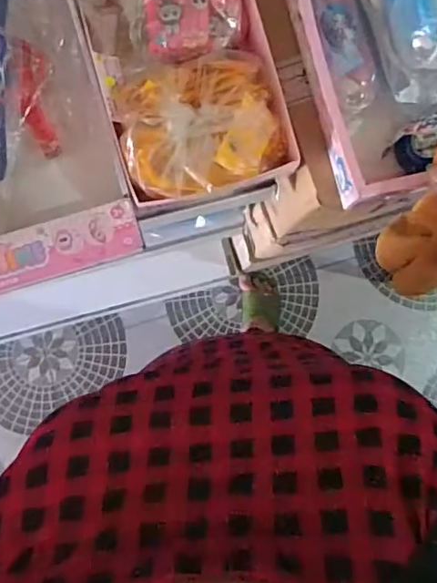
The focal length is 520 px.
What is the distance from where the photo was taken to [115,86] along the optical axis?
1.622ft

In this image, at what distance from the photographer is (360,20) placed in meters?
0.50

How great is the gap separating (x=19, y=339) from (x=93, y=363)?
0.593 ft

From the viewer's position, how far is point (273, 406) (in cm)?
28.2

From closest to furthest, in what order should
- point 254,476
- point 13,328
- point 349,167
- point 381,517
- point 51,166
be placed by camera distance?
point 381,517 < point 254,476 < point 349,167 < point 51,166 < point 13,328

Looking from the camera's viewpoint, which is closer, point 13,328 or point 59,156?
point 59,156

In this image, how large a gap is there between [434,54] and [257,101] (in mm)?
159

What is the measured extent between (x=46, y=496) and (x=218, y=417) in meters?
0.09

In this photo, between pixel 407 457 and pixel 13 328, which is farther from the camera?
pixel 13 328

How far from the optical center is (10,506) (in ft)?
0.87

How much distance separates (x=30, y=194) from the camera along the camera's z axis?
0.51 meters

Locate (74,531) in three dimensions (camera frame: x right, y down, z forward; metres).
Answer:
(-0.066, 0.109, 0.249)

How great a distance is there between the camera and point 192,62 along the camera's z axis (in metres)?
0.50

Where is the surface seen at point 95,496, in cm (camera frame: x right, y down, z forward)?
(-5.9, 9.6, 25.9)

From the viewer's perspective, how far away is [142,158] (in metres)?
0.46

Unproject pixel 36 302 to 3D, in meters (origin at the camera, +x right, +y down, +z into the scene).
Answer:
(-0.427, 0.024, 1.229)

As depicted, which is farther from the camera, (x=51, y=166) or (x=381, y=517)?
(x=51, y=166)

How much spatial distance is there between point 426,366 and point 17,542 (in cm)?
123.3

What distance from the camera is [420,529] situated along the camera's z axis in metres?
0.23

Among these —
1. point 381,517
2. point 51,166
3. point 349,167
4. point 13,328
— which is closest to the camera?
point 381,517

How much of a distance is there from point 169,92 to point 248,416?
1.058 ft

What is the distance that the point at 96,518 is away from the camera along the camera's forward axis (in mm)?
251

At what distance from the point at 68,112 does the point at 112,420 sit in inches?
13.88
